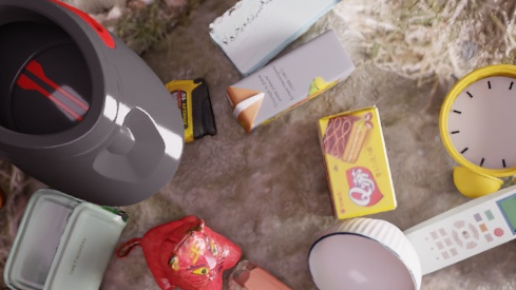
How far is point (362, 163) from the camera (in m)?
0.97
